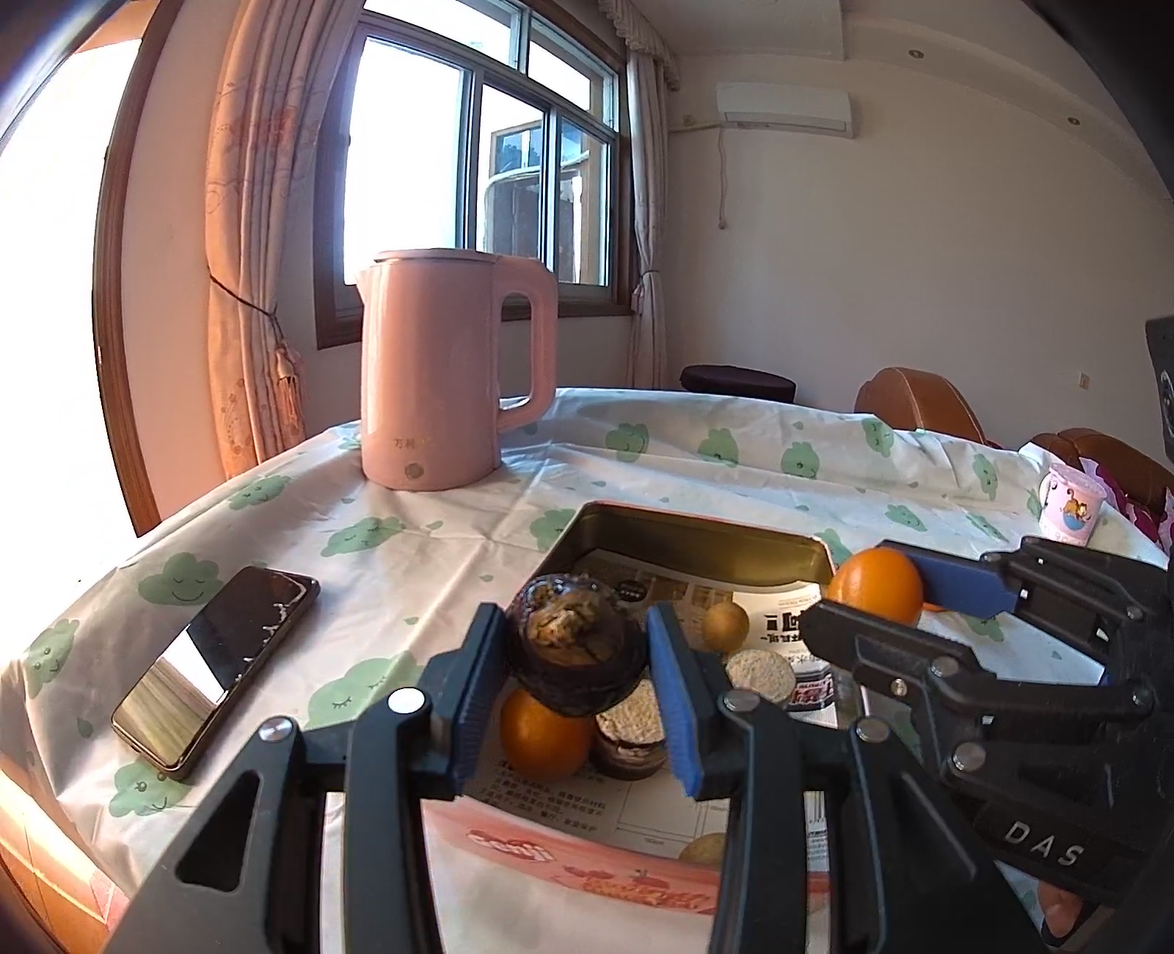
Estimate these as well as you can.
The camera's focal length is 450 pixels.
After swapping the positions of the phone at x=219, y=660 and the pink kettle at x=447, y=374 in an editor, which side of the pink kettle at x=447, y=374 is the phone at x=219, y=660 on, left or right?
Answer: right
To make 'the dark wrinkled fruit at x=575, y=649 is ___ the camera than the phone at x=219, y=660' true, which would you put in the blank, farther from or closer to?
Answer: closer to
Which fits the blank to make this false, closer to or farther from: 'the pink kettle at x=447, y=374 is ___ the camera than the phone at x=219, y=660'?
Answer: closer to
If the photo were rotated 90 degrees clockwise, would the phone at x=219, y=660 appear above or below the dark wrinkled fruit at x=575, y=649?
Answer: above
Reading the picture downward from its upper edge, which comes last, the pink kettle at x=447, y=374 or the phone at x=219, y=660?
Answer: the phone
